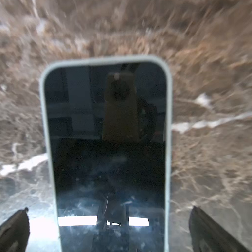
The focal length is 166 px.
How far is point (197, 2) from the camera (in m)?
0.094
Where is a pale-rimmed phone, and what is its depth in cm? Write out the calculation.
Location: (108, 143)
Endpoints: (49, 164), (171, 164)
Span in pixels = 171 - 49 = 122 px
Real span ≈ 8.2 cm
Depth = focal length × real span / span in pixels = 166 × 8.2 / 122 = 11.2 cm
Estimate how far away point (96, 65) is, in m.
0.100
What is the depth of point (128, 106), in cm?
10.3
